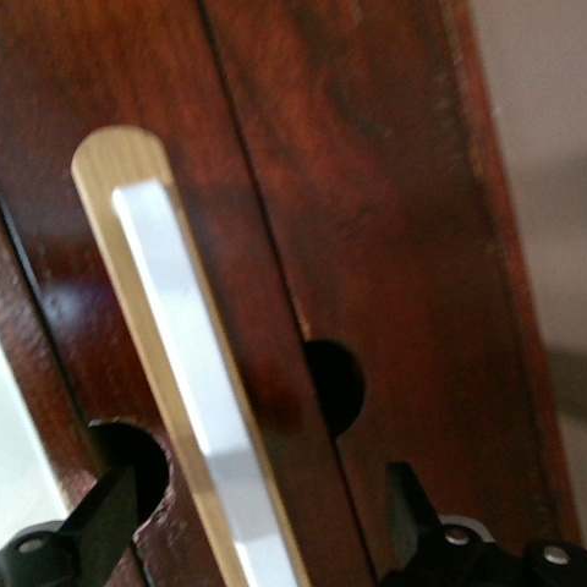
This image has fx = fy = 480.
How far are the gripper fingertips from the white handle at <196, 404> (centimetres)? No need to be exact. Around 4 cm to the white handle at <196, 404>.
